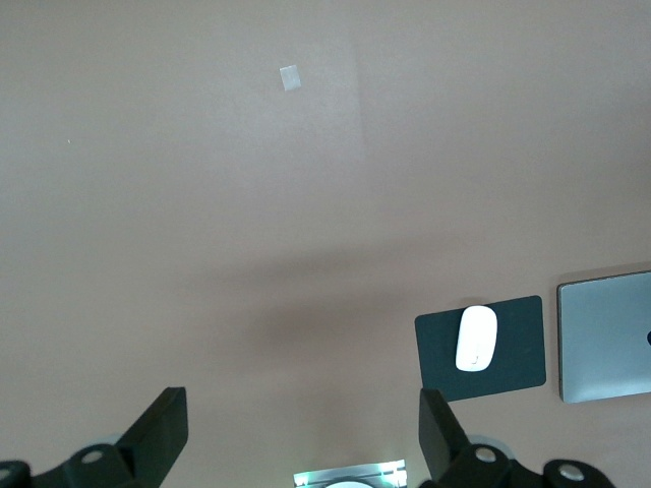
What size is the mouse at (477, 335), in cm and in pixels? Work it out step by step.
Physical size ≈ 11.0 cm
Opposite edges: (473, 371), (481, 306)
Apparent size = √((481 − 473)² + (371 − 306)²) = 65 px
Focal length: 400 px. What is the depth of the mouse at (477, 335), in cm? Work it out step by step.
Depth = focal length × physical size ÷ apparent size = 400 × 11.0 ÷ 65 = 67.7 cm
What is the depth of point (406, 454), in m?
0.687
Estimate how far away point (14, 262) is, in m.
0.594
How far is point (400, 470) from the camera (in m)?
0.694
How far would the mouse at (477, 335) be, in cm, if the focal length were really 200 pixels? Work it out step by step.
Depth = focal length × physical size ÷ apparent size = 200 × 11.0 ÷ 65 = 33.8 cm
